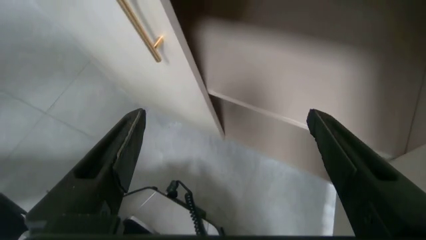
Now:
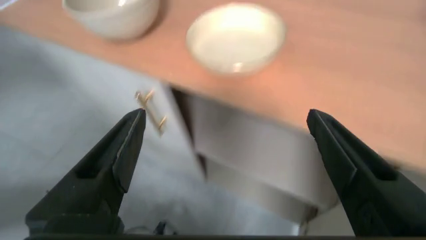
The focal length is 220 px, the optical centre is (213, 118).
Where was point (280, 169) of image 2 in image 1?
[321, 108]
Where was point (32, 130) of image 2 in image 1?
[15, 76]
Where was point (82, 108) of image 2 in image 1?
[75, 53]
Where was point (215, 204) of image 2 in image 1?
[236, 163]
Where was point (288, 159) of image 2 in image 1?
[332, 96]
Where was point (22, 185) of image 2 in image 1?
[18, 142]
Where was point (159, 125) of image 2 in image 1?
[154, 46]
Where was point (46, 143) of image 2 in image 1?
[38, 94]
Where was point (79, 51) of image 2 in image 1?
out of view
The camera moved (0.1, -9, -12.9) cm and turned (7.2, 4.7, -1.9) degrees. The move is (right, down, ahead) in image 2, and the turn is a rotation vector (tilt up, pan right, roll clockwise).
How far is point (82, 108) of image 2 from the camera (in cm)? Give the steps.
Match in image 1: (75, 53)
Lens distortion: small
Without the rotation = (75, 53) rotated by (-7.2, -4.7, 1.9) degrees = (55, 74)
Shift in y = 74 - 108 = -34 px
Pixels from centre = 74 - 118 = -44 px
Depth = (focal length * move down - pixels from centre * move ahead) / shift = (220 * (-9) - (-44) * (-12.9)) / (-34) = (-1980 - 567.6) / (-34) = -2547.6 / (-34) = 74.9 cm
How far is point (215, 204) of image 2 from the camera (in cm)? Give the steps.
Match in image 1: (236, 163)
Lens distortion: small
Without the rotation = (236, 163) rotated by (-7.2, -4.7, 1.9) degrees = (216, 193)
Shift in y = 193 - 204 = -11 px
Pixels from centre = 193 - 118 = 75 px
Depth = (focal length * move down - pixels from centre * move ahead) / shift = (220 * (-9) - 75 * (-12.9)) / (-11) = (-1980 - (-967.5)) / (-11) = -1012.5 / (-11) = 92.0 cm
